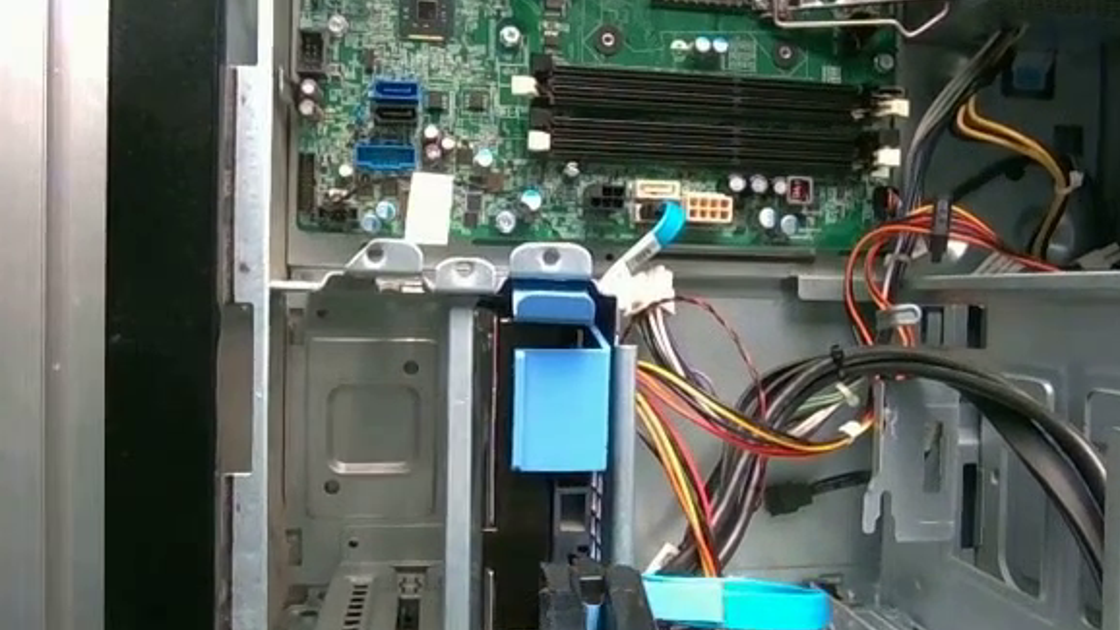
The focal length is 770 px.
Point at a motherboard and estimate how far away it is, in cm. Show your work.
Location: (545, 51)
Opposite edges: (295, 41), (896, 41)
Size in the image = 896 − 295 = 601 px
Actual size ≈ 24.7 cm
Depth = focal length × actual size ÷ size in the image = 770 × 24.7 ÷ 601 = 31.6 cm
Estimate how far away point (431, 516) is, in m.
0.319
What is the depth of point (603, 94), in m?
0.305
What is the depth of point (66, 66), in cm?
30.0
